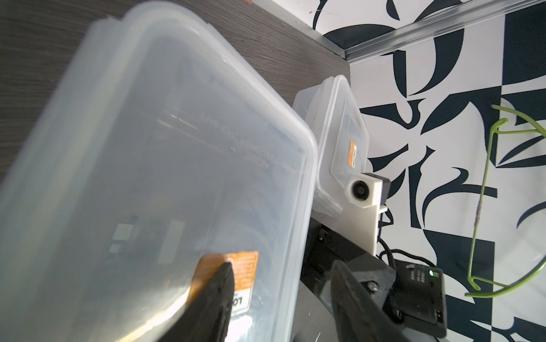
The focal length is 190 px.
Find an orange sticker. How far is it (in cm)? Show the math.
Pixel: (353, 146)
Edges: (351, 167), (353, 141)
Size in the image = √((353 - 351)² + (167 - 141)²) = 26 px
Real size ≈ 3.9 cm
Distance from the camera = focal length × real size / size in the image = 190 × 3.9 / 26 = 28.5 cm
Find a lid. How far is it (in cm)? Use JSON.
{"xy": [334, 120], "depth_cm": 25.7}
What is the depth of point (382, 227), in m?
0.587
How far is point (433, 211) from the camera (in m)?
0.501
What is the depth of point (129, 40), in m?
0.075
